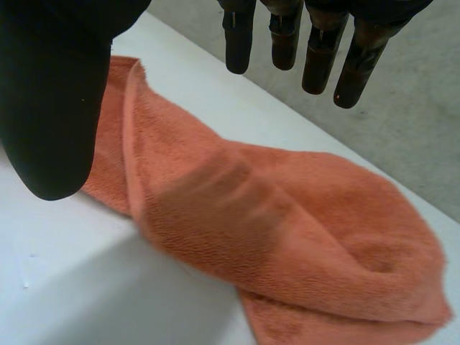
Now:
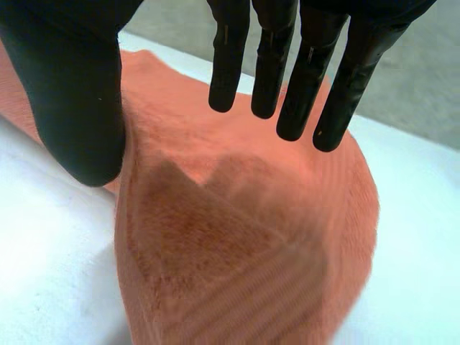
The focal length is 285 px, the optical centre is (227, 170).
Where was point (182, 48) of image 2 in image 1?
[259, 82]
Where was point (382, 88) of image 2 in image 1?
[452, 178]
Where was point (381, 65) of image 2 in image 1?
[457, 156]
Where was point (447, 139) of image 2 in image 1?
out of view
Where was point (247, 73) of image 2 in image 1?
[316, 124]
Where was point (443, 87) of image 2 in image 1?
out of view
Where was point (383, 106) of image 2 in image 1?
[447, 195]
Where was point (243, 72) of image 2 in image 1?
[312, 122]
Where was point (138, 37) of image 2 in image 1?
[220, 60]
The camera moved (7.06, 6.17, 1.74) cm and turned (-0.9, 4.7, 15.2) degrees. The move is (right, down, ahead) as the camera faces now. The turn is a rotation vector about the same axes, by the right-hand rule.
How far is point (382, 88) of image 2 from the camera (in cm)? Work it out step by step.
Same point in image 1: (452, 178)
Lens distortion: small
Without the rotation = (452, 178) rotated by (0.9, -4.7, -15.2) degrees = (411, 120)
Shift in y = 120 - 88 = 32 px
Pixels from centre = 120 - 170 = -50 px
Depth = (focal length * move down - pixels from centre * move ahead) / shift = (285 * 6.17 - (-50) * 1.74) / 32 = (1758.45 - (-87)) / 32 = 1845.45 / 32 = 57.7 cm
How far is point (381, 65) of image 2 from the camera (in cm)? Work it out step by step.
Same point in image 1: (457, 156)
Lens distortion: small
Without the rotation = (457, 156) rotated by (0.9, -4.7, -15.2) degrees = (410, 99)
Shift in y = 99 - 65 = 34 px
Pixels from centre = 99 - 170 = -71 px
Depth = (focal length * move down - pixels from centre * move ahead) / shift = (285 * 6.17 - (-71) * 1.74) / 34 = (1758.45 - (-123.54)) / 34 = 1881.99 / 34 = 55.4 cm
